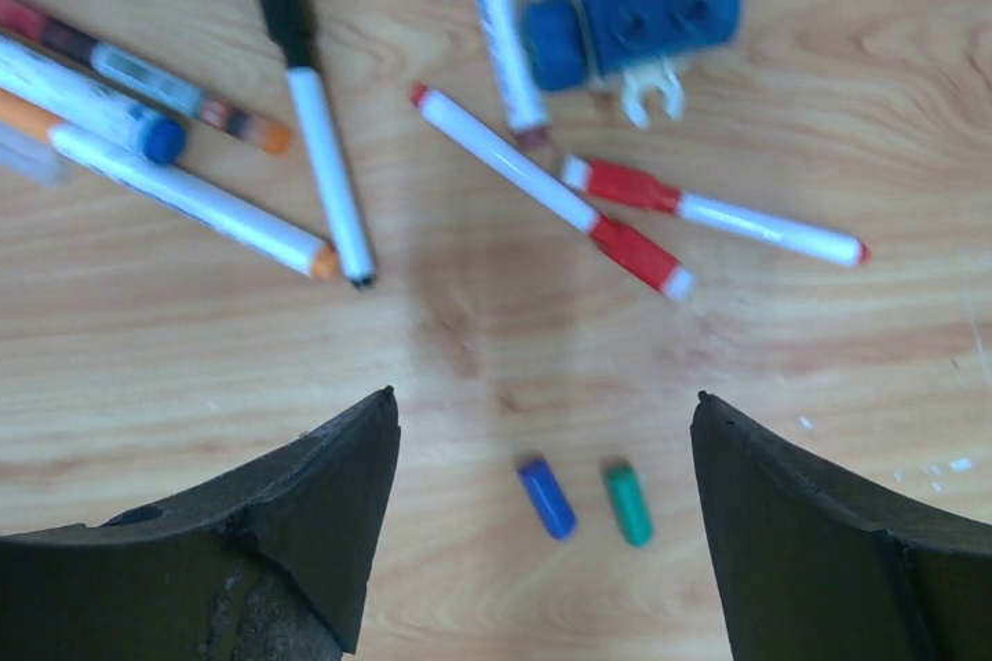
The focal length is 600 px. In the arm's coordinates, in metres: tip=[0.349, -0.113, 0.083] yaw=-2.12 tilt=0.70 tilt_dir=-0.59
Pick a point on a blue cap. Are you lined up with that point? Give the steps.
Blue cap: pixel (166, 138)
Spot straight below the gripper: (540, 347)
Gap right in the image ≈ -0.119 m
Gap up in the image ≈ 0.070 m
Image right, in the arm's axes = (cos(yaw), sin(yaw)) = (cos(-2.12), sin(-2.12)) = (-0.522, -0.853)
Image up, in the arm's axes = (-sin(yaw), cos(yaw)) = (0.853, -0.522)
Move = gap right · image right + gap up · image up = -0.119 · (-0.522, -0.853) + 0.070 · (0.853, -0.522) = (0.122, 0.065) m
Goal = tip + move = (0.349, -0.113) + (0.122, 0.065) = (0.471, -0.048) m
Length of the move = √(0.122² + 0.065²) = 0.138 m
Lined up (within 0.02 m)? 0.138 ≥ 0.02, so no
